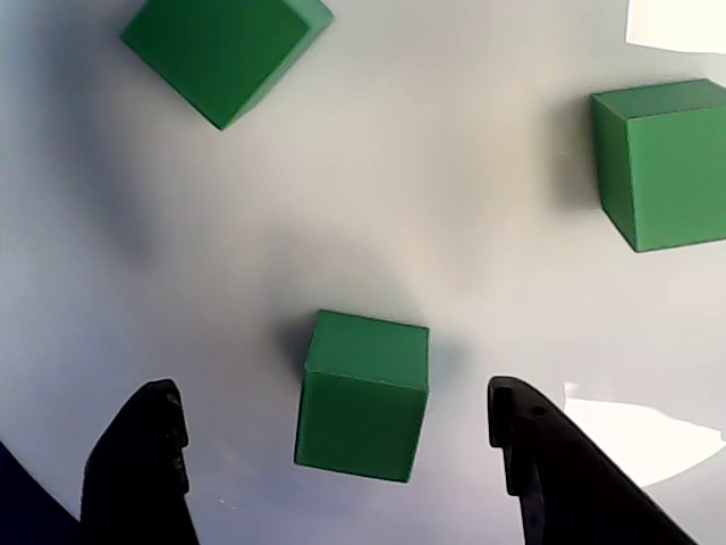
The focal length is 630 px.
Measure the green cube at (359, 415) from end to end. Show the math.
Actual span ≈ 2.7 cm
Edges: (350, 472), (376, 320)
Span in pixels = √((376 - 350)² + (472 - 320)²) = 154 px
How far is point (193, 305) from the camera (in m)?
0.110
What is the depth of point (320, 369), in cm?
9.5
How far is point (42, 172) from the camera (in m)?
0.102
